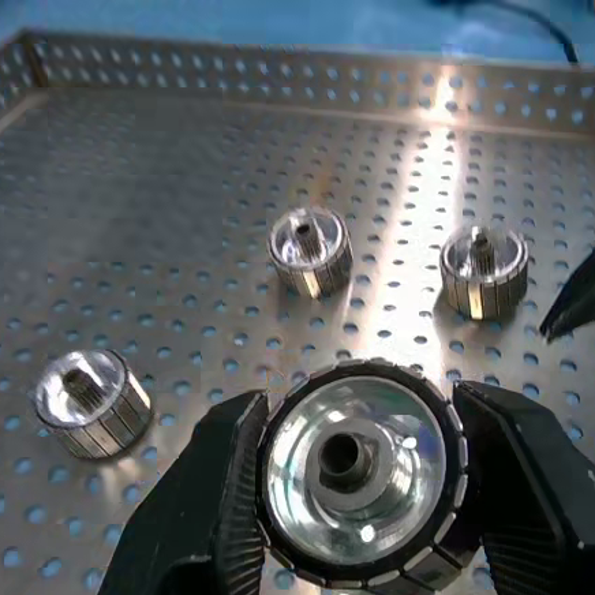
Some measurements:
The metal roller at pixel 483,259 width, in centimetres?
3.4 centimetres

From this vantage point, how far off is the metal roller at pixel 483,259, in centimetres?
22.6 centimetres

